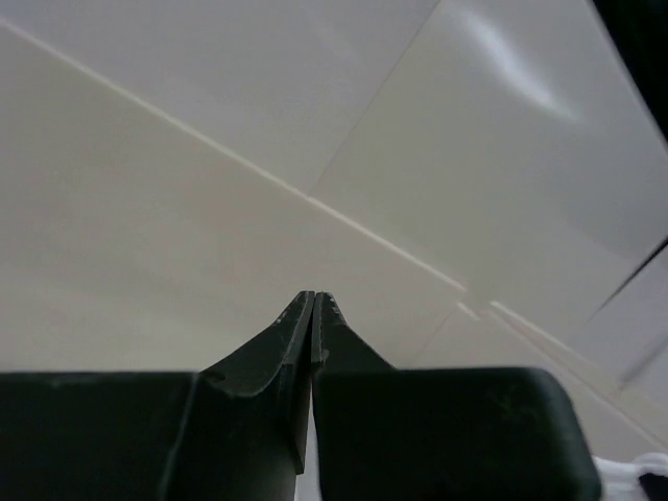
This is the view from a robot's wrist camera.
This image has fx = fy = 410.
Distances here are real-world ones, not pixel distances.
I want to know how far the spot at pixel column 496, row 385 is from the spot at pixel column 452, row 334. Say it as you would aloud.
One hundred six centimetres
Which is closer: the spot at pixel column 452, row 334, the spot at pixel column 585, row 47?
The spot at pixel column 585, row 47
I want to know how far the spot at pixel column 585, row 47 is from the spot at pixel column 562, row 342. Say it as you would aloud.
Seventy-four centimetres
